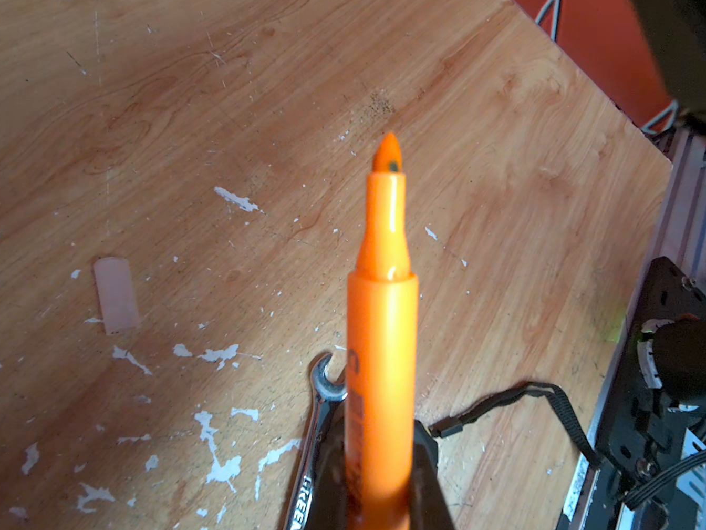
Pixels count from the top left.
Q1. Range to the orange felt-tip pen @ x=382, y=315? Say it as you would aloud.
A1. Seven centimetres

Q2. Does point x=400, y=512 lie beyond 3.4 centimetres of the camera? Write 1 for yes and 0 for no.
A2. 1

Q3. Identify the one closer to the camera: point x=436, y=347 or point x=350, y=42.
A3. Point x=436, y=347

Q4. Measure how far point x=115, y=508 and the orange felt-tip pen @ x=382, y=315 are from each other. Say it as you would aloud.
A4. Nineteen centimetres

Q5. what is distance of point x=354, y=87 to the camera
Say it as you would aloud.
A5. Twenty-nine centimetres

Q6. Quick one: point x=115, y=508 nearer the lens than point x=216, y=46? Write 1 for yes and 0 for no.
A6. 1

